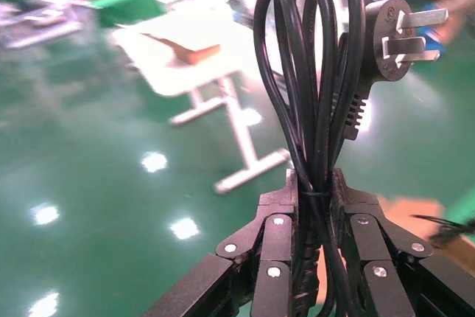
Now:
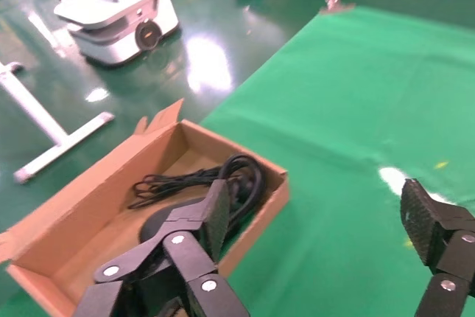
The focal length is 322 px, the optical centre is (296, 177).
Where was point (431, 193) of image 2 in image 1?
out of view
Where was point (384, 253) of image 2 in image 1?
out of view
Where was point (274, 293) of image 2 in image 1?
out of view
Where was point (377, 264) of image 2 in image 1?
out of view
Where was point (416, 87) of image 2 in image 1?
out of view
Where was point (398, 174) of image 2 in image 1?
out of view
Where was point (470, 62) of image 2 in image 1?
out of view
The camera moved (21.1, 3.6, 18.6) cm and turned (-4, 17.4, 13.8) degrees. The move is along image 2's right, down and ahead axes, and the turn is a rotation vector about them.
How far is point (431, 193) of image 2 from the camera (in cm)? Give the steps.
Same point in image 1: out of view, so can't triangulate
Depth ≈ 39.5 cm
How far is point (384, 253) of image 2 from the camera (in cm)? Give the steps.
Same point in image 1: out of view, so can't triangulate
Depth ≈ 35.4 cm
